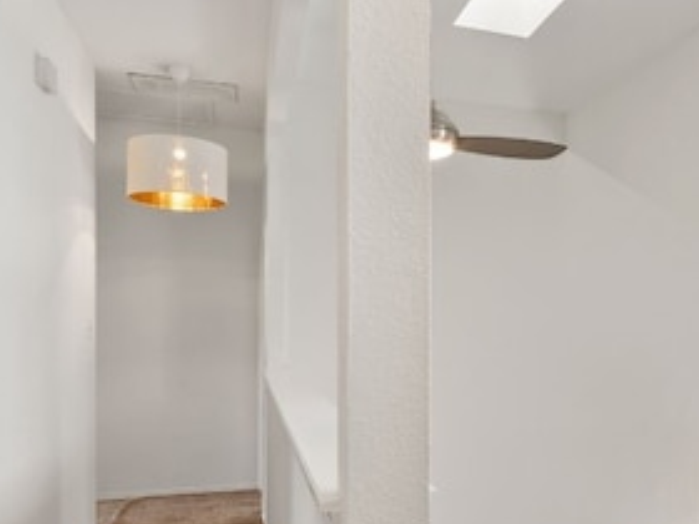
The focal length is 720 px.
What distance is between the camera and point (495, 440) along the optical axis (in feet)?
15.4

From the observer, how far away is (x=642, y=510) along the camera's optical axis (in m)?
4.81

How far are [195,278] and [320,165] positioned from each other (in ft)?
6.82

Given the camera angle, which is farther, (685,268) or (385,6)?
(685,268)

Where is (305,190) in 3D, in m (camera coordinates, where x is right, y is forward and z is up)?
(-0.21, 4.24, 0.37)

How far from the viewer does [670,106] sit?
3.70 metres

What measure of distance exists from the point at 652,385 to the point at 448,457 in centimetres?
167

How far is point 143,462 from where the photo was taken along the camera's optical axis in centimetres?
581

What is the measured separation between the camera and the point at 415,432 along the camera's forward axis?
1033 millimetres

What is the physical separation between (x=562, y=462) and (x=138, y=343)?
11.1ft

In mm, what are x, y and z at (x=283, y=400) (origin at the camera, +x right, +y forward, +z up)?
(-244, 2880, -552)

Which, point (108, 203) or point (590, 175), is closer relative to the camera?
point (590, 175)

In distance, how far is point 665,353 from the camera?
16.5 ft

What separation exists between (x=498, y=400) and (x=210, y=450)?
2.46 metres

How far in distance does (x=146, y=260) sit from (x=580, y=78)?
3552 mm

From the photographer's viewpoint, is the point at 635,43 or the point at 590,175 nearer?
the point at 635,43

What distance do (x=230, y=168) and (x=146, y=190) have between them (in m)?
2.21

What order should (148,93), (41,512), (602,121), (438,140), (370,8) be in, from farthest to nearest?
(148,93)
(602,121)
(41,512)
(438,140)
(370,8)

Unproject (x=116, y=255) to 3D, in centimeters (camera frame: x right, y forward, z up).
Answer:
(-170, 599, 0)

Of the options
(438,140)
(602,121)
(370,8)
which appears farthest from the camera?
(602,121)

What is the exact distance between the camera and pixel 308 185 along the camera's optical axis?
427 centimetres

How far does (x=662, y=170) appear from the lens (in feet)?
12.3

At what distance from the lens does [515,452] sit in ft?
15.5
